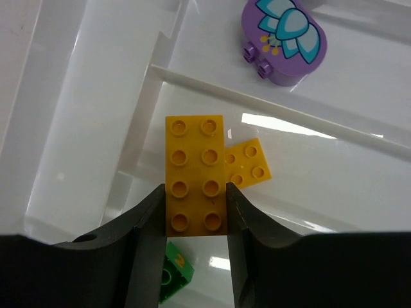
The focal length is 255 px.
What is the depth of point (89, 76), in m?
0.220
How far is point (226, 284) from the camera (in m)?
0.213
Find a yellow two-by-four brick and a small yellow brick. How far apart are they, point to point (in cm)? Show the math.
Yellow two-by-four brick: pixel (194, 159), depth ≈ 13.2 cm
Small yellow brick: pixel (247, 162), depth ≈ 18.4 cm
Difference across the image ≈ 3.6 cm
Depth difference = 18.4 − 13.2 = 5.2 cm
Total distance = √(difference across the image² + depth difference²) = √(3.6² + 5.2²) = 6.3 cm
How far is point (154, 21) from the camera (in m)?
0.209
